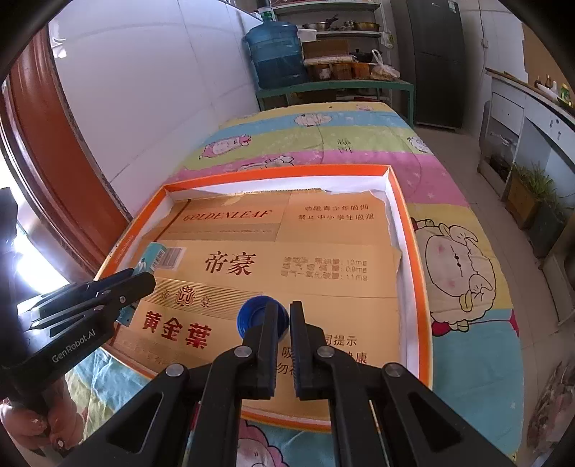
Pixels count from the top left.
- farther of the spot at [315, 225] and the spot at [238, 73]: the spot at [238, 73]
- farther item, the spot at [187, 229] vs the spot at [356, 238]: the spot at [187, 229]
- the spot at [381, 148] depth: 297 mm
- camera depth of the spot at [419, 200]: 208 mm
- distance camera to the spot at [296, 166]: 228 mm
